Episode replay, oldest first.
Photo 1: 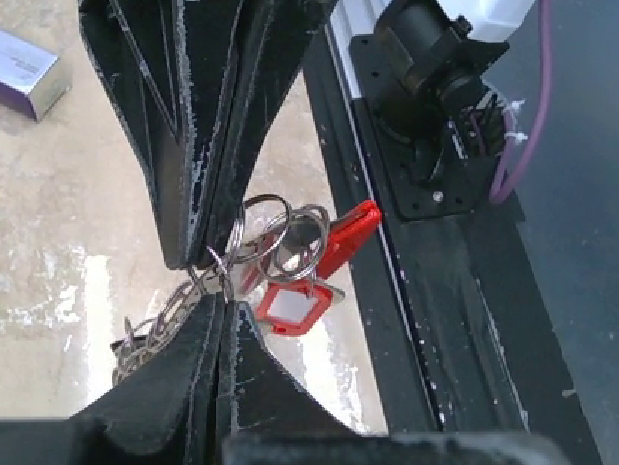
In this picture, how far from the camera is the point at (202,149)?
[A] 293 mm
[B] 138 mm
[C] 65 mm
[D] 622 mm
[B] 138 mm
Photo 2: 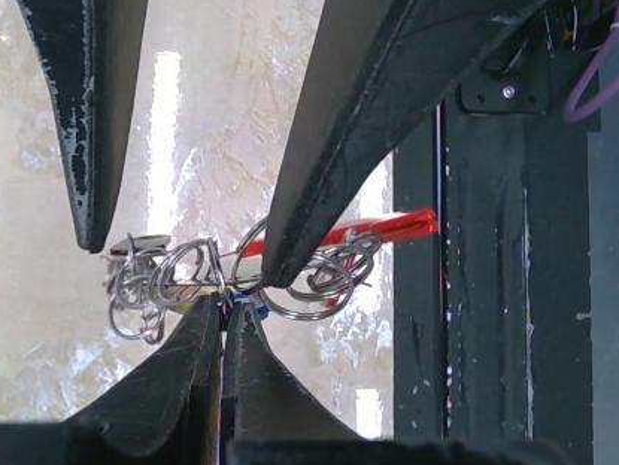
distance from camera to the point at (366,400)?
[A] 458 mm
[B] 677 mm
[A] 458 mm
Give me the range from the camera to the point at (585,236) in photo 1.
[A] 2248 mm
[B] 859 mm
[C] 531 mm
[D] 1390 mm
[C] 531 mm
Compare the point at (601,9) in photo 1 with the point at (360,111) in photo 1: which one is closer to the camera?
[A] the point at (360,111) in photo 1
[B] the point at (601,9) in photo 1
[A] the point at (360,111) in photo 1
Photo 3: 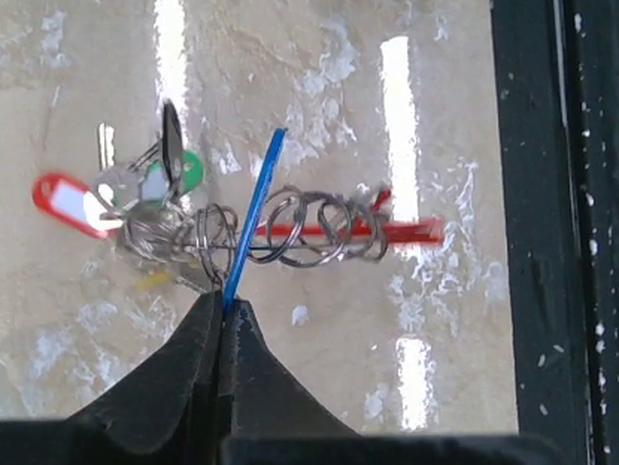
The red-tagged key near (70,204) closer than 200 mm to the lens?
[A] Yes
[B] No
[B] No
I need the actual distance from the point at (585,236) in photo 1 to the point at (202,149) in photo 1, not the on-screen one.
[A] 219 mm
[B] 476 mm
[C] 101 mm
[B] 476 mm
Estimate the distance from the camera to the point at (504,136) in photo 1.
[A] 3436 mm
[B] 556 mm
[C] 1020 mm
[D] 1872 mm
[B] 556 mm
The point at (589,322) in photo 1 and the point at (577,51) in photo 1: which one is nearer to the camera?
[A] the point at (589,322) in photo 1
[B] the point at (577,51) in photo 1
[A] the point at (589,322) in photo 1
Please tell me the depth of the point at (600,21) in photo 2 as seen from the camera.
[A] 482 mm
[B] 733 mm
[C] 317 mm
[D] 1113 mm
[A] 482 mm
